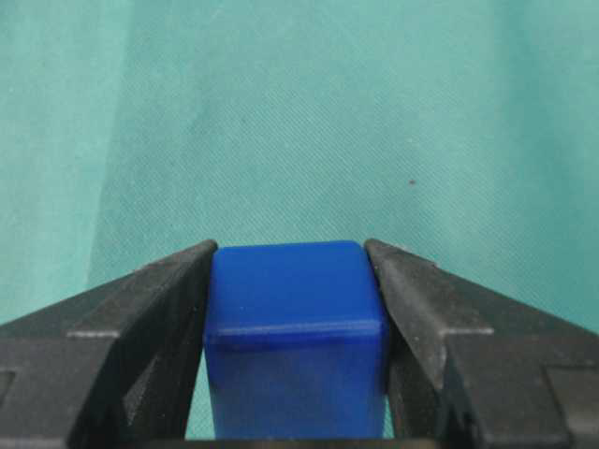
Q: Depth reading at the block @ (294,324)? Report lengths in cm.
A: roughly 11.8 centimeters
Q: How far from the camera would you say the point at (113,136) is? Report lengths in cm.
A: roughly 24.1 centimeters
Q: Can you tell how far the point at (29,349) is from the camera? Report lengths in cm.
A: roughly 8.4 centimeters
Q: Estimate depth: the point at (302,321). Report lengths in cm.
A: roughly 11.8 centimeters
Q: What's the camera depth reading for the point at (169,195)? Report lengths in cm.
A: roughly 23.1 centimeters
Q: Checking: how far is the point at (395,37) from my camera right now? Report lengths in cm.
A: roughly 24.8 centimeters
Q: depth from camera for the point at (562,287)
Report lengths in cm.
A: roughly 21.2 centimeters
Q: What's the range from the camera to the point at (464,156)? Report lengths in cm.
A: roughly 23.0 centimeters
